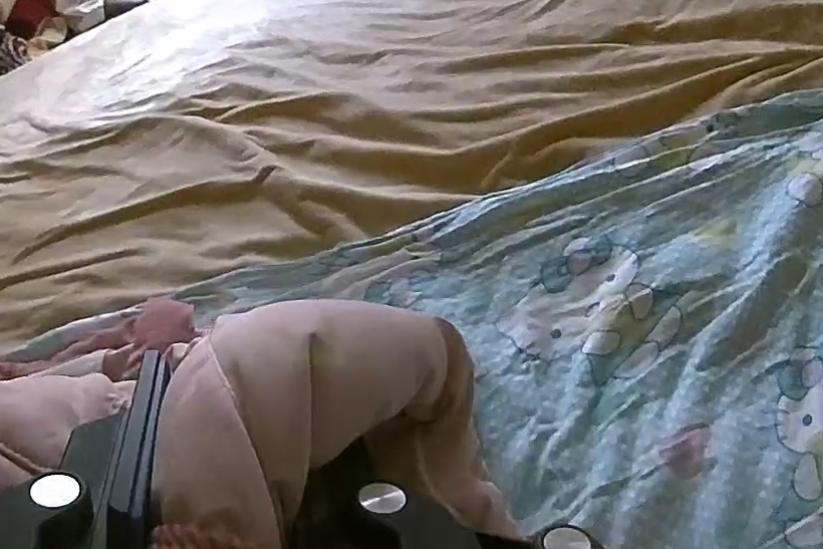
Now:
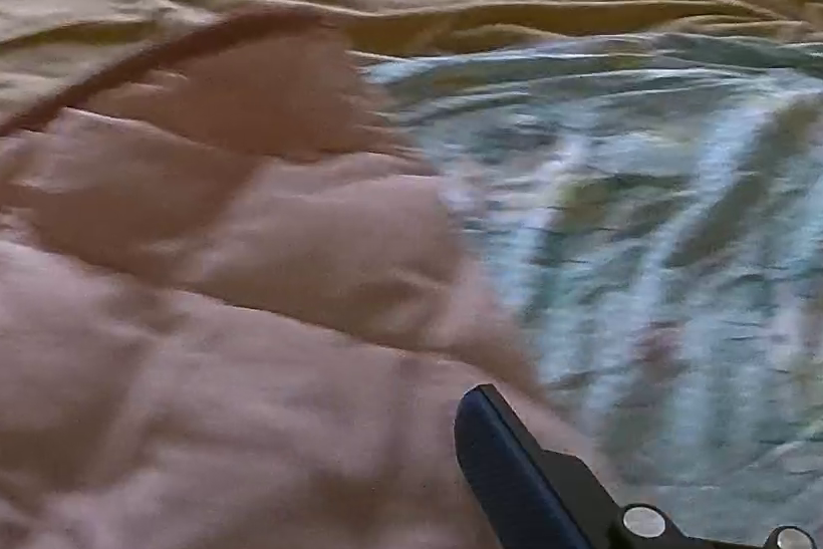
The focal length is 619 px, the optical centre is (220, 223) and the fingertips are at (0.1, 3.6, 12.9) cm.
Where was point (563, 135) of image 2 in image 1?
[616, 253]
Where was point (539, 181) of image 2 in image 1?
[594, 303]
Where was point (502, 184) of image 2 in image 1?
[564, 310]
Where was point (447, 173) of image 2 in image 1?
[515, 309]
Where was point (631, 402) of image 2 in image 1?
[658, 501]
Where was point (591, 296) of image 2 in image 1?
[631, 408]
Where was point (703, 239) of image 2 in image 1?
[738, 335]
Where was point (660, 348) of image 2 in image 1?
[689, 449]
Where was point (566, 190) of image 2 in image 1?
[615, 311]
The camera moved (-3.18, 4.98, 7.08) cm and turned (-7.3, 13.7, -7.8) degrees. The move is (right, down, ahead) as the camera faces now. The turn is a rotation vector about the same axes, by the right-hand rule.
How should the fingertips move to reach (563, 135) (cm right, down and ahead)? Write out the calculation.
Match in image 1: (616, 253)
Lens distortion: too large to triangulate
Depth ≈ 30.0 cm
Right of the camera ≈ 18.8 cm
Down from the camera ≈ -4.8 cm
From the fingertips = (right, down, depth) − fingertips = (18.8, -4.8, 30.0) − (0.1, 3.6, 12.9) = (18.7, -8.4, 17.1) cm
Would closing now pinch that exact spot? no
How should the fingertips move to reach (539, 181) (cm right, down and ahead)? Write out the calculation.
Match in image 1: (594, 303)
Lens distortion: too large to triangulate
Depth ≈ 28.4 cm
Right of the camera ≈ 16.2 cm
Down from the camera ≈ -2.2 cm
From the fingertips = (right, down, depth) − fingertips = (16.2, -2.2, 28.4) − (0.1, 3.6, 12.9) = (16.1, -5.8, 15.5) cm
Would closing now pinch that exact spot? no
